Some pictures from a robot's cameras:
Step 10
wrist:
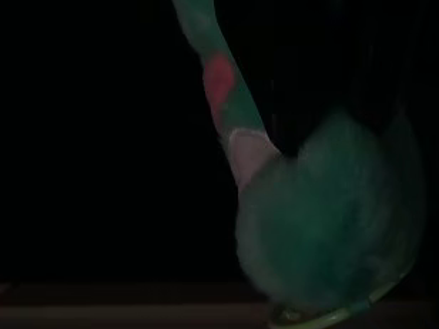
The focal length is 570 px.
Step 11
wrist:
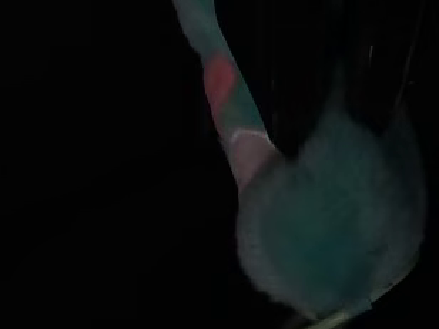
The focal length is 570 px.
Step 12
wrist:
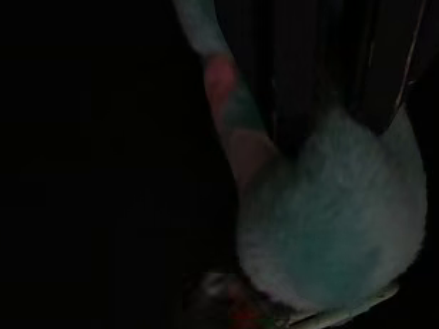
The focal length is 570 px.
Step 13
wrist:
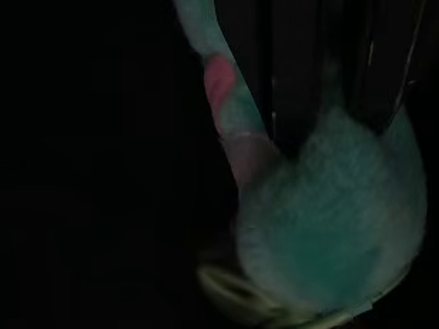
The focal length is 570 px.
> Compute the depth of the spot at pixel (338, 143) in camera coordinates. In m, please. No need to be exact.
approx. 0.09 m
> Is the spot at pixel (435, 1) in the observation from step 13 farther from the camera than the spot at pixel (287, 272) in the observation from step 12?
no
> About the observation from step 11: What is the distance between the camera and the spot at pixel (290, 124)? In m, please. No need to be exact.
approx. 0.09 m
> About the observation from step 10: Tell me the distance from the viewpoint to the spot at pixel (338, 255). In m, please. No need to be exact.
approx. 0.09 m
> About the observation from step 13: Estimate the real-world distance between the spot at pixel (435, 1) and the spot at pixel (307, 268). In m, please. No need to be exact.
approx. 0.04 m
